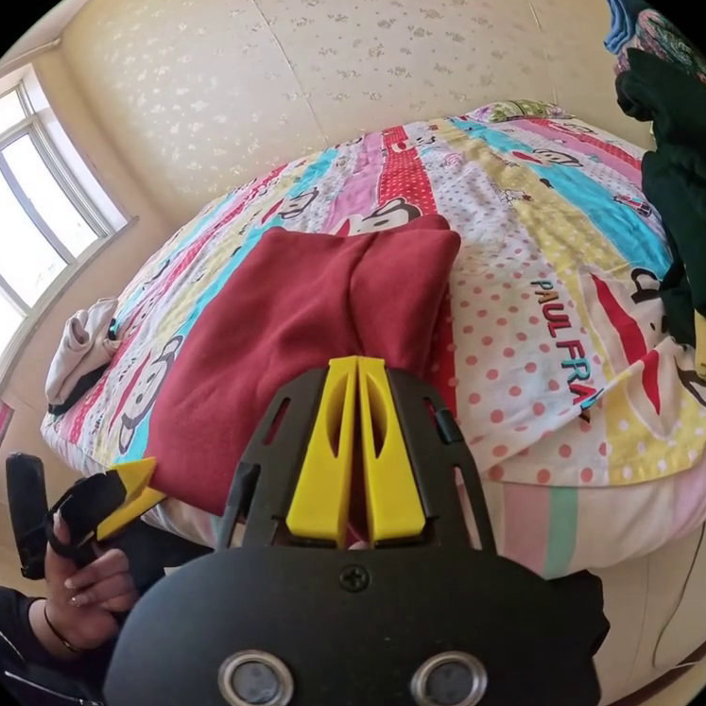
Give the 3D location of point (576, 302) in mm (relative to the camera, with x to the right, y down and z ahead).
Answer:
(204, -50, 190)

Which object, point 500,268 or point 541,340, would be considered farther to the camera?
point 500,268

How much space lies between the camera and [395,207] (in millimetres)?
438

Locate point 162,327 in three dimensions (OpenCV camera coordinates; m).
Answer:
(-0.409, -0.061, 0.483)

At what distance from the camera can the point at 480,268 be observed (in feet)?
0.848

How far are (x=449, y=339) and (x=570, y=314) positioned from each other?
4.61 inches

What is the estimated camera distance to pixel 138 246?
1.434 metres

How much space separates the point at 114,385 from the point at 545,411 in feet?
2.177

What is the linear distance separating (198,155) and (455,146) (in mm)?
1634

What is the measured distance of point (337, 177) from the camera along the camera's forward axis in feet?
2.538

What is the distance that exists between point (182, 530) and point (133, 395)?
24.9cm

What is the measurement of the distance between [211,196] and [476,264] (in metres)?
1.981

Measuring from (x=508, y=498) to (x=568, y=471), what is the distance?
4.2 cm

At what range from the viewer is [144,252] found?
4.846 ft

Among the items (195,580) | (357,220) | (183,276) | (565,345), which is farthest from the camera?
(183,276)

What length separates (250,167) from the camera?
1.398m

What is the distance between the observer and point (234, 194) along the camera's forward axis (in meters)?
1.353

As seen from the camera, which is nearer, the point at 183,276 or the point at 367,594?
the point at 367,594

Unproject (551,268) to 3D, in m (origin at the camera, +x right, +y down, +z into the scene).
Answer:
(0.208, -0.092, 0.226)

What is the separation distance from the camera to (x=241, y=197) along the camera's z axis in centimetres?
117.3

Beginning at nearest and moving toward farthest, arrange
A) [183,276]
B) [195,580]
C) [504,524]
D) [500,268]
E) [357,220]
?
[195,580] < [504,524] < [500,268] < [357,220] < [183,276]

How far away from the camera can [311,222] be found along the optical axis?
1.826ft

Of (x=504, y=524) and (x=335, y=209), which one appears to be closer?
(x=504, y=524)
